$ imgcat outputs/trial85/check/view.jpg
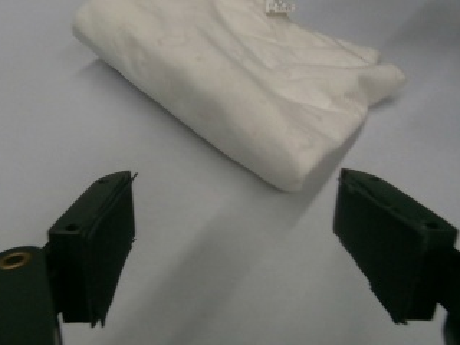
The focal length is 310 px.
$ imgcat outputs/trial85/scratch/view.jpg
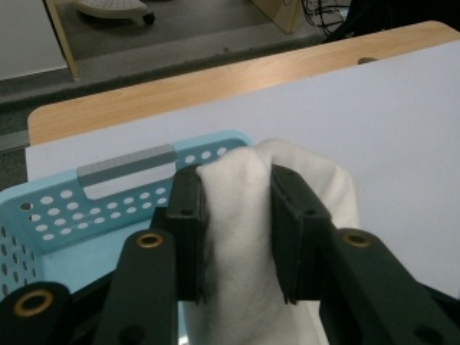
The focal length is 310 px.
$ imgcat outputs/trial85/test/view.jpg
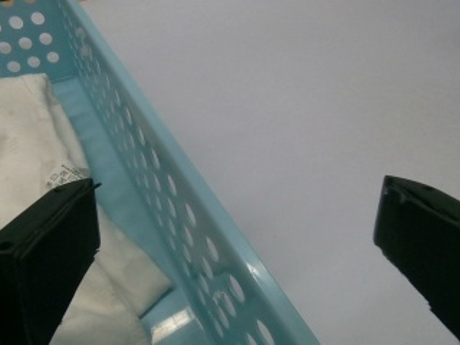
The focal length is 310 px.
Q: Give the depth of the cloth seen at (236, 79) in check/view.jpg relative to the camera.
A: 156 mm
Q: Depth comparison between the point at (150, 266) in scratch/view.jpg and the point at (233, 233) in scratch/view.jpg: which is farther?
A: the point at (233, 233) in scratch/view.jpg
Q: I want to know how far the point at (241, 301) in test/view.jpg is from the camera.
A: 98 mm
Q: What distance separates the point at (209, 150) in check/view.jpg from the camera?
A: 177 mm
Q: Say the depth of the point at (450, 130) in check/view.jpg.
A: 198 mm
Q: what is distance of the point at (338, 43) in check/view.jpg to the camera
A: 227 mm
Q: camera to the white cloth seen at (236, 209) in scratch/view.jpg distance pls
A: 93 mm
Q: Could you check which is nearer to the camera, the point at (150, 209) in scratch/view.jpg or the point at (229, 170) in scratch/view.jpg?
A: the point at (229, 170) in scratch/view.jpg
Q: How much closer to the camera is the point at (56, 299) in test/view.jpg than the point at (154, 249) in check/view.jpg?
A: 73 mm
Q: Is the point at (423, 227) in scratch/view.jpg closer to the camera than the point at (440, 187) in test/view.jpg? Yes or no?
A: no
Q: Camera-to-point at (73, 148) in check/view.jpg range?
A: 171 mm
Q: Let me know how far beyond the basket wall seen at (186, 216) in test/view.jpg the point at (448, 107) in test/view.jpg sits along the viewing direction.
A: 158 mm
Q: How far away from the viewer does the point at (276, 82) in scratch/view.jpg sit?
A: 499 mm
